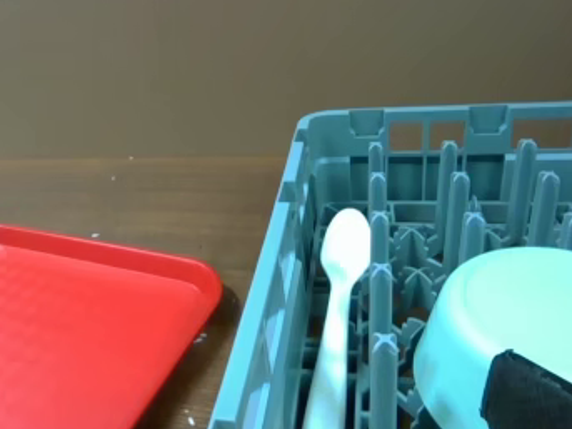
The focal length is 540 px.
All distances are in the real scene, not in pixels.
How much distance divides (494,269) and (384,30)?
0.363 metres

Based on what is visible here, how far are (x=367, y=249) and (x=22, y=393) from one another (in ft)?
0.785

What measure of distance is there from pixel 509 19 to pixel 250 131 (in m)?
0.291

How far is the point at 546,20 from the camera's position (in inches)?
21.10

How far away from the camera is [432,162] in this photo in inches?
18.06

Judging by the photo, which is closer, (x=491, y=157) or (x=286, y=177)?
(x=286, y=177)

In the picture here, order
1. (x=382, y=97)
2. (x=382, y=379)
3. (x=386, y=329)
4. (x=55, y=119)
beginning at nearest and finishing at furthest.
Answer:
(x=382, y=379) < (x=386, y=329) < (x=382, y=97) < (x=55, y=119)

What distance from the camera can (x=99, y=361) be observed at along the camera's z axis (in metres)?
0.360

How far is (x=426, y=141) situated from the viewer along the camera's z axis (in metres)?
0.452

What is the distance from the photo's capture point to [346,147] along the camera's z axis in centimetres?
45.7

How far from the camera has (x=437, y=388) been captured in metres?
0.252

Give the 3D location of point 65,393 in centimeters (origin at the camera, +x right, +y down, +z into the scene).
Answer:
(-14.0, 11.3, 33.7)

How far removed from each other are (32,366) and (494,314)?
0.955 feet

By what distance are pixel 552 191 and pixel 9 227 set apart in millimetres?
456

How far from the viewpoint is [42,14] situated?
1.950ft

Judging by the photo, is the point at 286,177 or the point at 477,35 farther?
the point at 477,35

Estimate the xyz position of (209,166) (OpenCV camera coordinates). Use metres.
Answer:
(-0.091, -0.057, 0.628)

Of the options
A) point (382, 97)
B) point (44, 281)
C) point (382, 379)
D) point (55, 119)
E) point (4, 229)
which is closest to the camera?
point (382, 379)

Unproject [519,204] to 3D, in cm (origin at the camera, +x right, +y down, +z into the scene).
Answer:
(17.2, -0.8, 42.2)

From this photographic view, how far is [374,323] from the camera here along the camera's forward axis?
290 millimetres

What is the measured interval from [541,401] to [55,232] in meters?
0.504

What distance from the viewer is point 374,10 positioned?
0.551m
